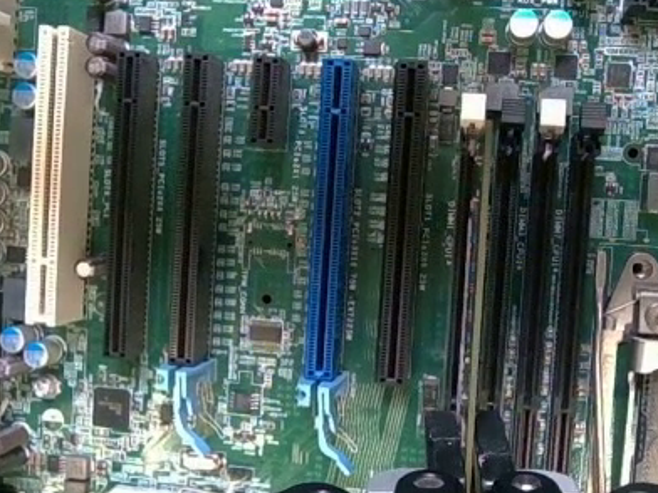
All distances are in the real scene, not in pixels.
Distance from pixel (318,176) to pixel (489,84)?
Answer: 55 mm
How much distance separates the camera from pixel (282,254)?
Answer: 199 mm
What's the depth of pixel (266,389) in this frame?
Answer: 201 mm
